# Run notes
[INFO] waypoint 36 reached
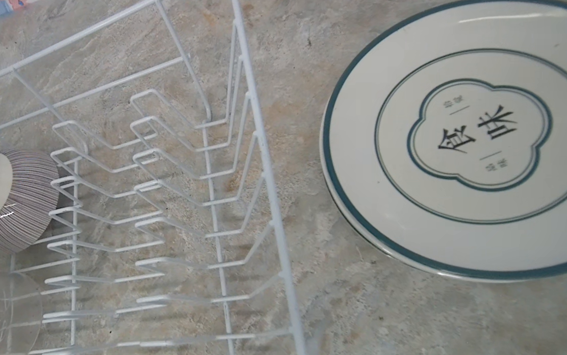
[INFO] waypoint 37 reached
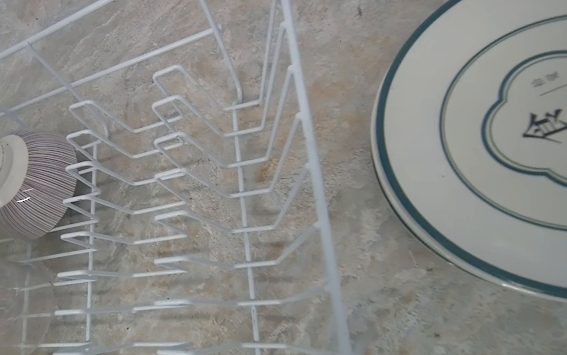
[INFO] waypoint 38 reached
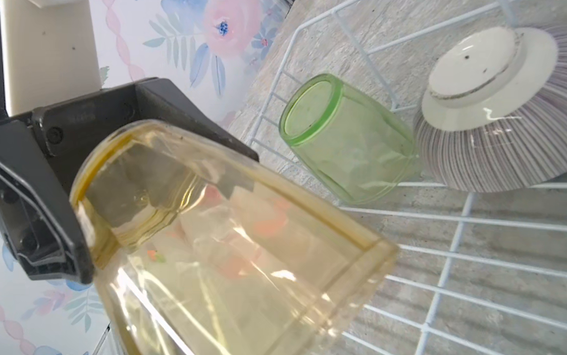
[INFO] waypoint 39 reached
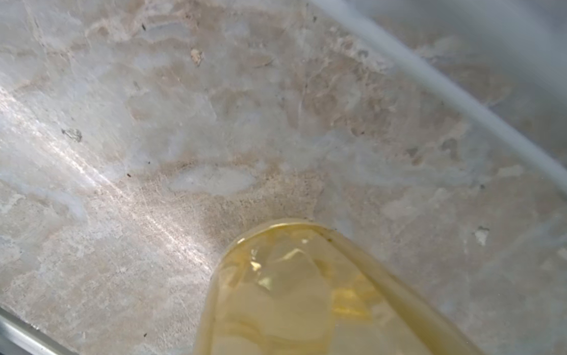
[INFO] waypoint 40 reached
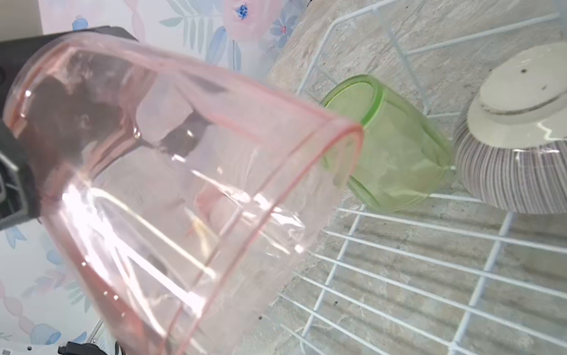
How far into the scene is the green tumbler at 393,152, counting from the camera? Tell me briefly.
The depth is 0.303 meters.

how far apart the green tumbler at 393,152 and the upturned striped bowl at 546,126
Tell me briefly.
About 0.082 meters, straight-line.

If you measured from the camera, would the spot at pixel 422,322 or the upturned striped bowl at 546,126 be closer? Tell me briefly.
The upturned striped bowl at 546,126 is nearer.

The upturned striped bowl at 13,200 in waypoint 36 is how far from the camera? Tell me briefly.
It's roughly 0.268 meters from the lens.

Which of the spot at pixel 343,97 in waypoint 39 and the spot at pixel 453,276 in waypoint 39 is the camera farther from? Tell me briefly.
The farther one is the spot at pixel 453,276 in waypoint 39.

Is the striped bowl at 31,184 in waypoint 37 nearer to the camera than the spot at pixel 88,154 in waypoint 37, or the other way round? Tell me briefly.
I'd say the striped bowl at 31,184 in waypoint 37.

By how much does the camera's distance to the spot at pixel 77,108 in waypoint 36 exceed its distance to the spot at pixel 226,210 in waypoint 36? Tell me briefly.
Looks like 0.064 meters.

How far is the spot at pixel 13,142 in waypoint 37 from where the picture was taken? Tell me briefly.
Its depth is about 0.268 meters.

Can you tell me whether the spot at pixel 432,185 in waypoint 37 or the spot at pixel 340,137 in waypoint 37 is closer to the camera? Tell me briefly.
The spot at pixel 432,185 in waypoint 37 is nearer.

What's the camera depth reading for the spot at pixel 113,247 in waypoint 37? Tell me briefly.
Its depth is about 0.297 meters.

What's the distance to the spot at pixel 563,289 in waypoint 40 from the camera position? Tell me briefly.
Maybe 0.270 meters.

